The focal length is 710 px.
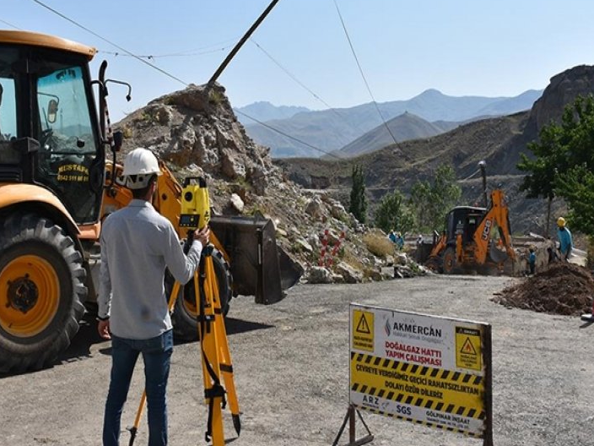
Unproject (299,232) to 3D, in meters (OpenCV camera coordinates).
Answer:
(0.05, 0.25, 18.33)

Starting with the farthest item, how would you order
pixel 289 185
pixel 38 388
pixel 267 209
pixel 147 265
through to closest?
pixel 289 185 > pixel 267 209 > pixel 38 388 > pixel 147 265

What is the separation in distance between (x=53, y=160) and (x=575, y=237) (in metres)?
34.2

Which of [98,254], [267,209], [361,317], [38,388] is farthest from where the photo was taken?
[267,209]

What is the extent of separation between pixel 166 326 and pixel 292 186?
17.8m

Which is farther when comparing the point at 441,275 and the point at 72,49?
the point at 441,275

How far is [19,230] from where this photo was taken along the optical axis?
7108mm

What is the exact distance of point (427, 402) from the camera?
5.05m

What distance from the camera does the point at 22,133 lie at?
7.58 metres

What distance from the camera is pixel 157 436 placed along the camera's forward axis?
15.0 feet

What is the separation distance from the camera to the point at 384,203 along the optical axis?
65911mm

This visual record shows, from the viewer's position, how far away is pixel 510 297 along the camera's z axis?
13.5m

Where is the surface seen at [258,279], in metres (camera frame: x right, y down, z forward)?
(-0.52, 0.76, 9.62)

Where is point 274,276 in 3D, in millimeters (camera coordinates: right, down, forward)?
(-306, 727, 9676)

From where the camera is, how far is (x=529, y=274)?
2543 cm

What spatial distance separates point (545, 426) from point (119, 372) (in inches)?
140

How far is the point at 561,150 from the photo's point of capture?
3792 centimetres

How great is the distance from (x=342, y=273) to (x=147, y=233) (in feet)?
42.3

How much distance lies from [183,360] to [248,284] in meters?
2.04

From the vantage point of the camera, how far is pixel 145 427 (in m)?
5.76

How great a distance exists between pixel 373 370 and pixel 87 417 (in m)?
2.51

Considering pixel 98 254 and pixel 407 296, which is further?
pixel 407 296

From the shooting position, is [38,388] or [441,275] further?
[441,275]
